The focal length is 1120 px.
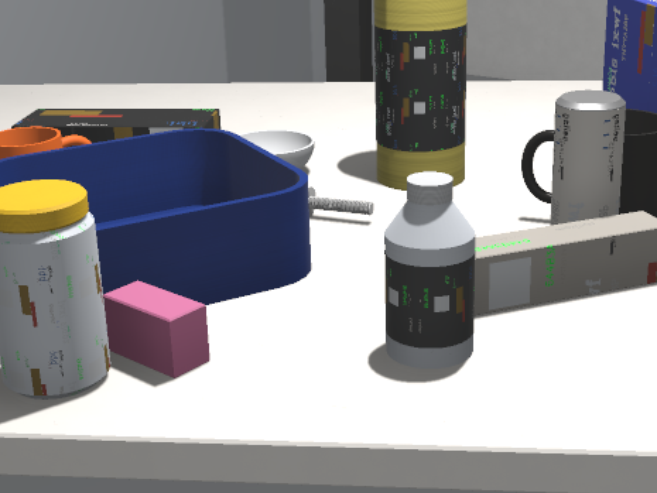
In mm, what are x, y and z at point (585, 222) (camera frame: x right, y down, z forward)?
(197, -18, 858)

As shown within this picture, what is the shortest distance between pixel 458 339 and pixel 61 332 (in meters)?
0.256

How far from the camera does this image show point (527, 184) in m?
0.982

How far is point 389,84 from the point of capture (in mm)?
1058

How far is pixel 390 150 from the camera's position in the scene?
108.1 cm

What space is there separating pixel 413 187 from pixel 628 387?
7.31 inches

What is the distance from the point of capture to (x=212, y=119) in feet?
3.582

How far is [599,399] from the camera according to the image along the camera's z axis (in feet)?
2.284

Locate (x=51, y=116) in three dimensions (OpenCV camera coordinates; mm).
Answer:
(-275, -129, 1111)

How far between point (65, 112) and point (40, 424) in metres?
0.509

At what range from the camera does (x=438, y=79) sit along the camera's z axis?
1.045 metres

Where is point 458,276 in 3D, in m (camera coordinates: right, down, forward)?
(0.084, 0.019, 0.722)

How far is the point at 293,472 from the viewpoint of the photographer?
667mm

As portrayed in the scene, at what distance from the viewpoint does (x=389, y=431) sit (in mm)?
668

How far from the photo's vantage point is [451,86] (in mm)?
1054
